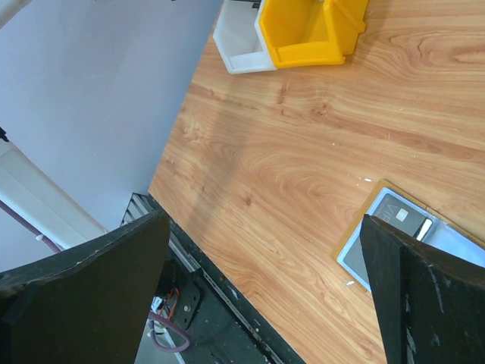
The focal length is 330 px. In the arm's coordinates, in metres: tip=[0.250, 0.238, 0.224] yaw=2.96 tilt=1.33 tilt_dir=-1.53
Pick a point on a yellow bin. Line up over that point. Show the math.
Yellow bin: pixel (311, 28)
Spot straight below the gripper: (431, 261)
Gap right in the image: about -0.108 m
Gap up in the image: about 0.343 m
Image right, in the arm's axes = (cos(yaw), sin(yaw)) = (cos(2.96), sin(2.96)) = (-0.984, 0.181)
Image up, in the arm's axes = (-sin(yaw), cos(yaw)) = (-0.181, -0.984)
Move = gap right * image right + gap up * image up = -0.108 * (-0.984, 0.181) + 0.343 * (-0.181, -0.984) = (0.044, -0.357) m
New position = tip + move = (0.250, 0.238) + (0.044, -0.357) = (0.294, -0.119) m
Distance to move = sqrt(0.044^2 + (-0.357)^2) = 0.360 m
Lined up to begin with (within 0.02 m)? 0.360 >= 0.02, so no
